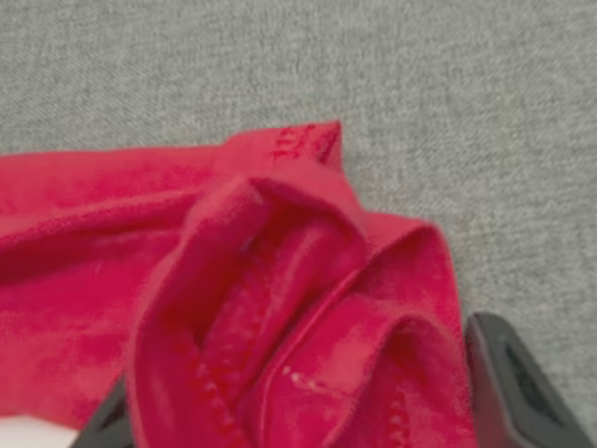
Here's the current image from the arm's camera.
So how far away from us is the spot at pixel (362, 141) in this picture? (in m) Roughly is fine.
0.12 m
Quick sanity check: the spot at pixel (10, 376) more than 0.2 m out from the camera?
No
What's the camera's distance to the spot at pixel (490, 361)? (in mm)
89 mm
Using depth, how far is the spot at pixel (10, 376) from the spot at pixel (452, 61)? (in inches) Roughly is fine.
4 in
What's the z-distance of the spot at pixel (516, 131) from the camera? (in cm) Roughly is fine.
11 cm
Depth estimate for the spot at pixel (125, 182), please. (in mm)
122 mm
